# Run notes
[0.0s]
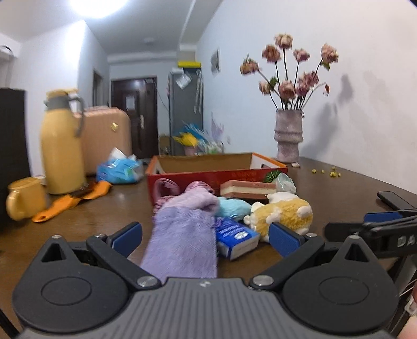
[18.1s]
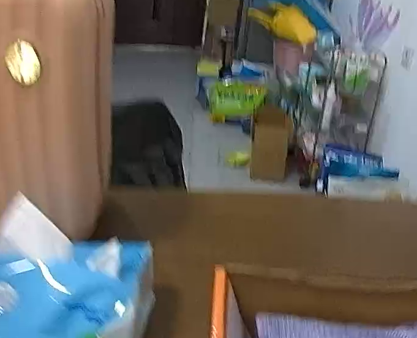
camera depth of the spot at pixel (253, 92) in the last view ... 263.0 cm
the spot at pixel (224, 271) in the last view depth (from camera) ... 27.2 cm
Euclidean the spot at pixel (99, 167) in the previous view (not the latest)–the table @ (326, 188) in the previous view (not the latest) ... 68.4 cm
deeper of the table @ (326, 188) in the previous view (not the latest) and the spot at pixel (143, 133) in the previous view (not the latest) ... the spot at pixel (143, 133) in the previous view (not the latest)
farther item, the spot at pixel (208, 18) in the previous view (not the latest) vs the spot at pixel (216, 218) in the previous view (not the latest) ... the spot at pixel (208, 18) in the previous view (not the latest)
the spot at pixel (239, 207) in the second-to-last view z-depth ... 33.4 cm
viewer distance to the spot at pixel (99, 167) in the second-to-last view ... 54.8 cm
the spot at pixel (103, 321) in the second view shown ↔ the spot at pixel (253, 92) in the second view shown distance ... 245.4 cm
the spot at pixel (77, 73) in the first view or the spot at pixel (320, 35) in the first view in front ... the spot at pixel (320, 35) in the first view
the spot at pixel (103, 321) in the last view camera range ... 25.6 cm
